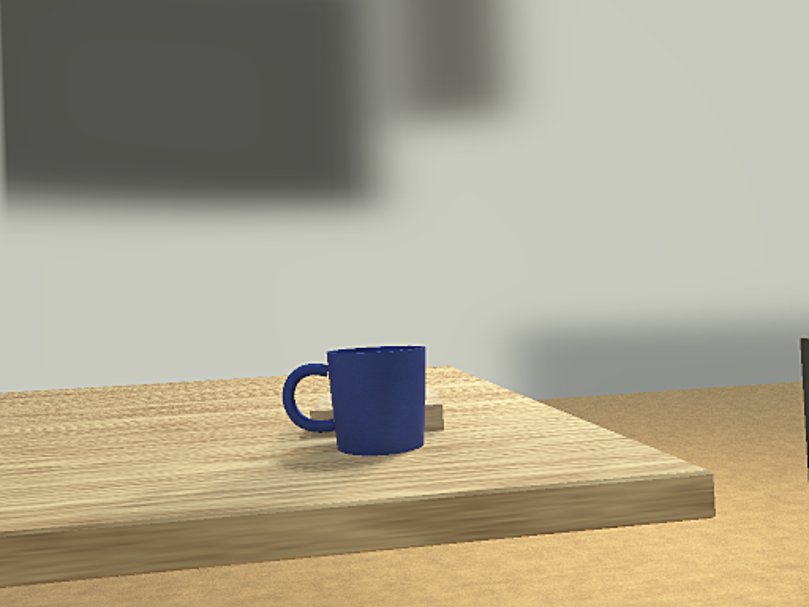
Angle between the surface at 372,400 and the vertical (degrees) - 4°
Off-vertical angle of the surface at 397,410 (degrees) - 4°
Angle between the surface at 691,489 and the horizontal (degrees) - 90°
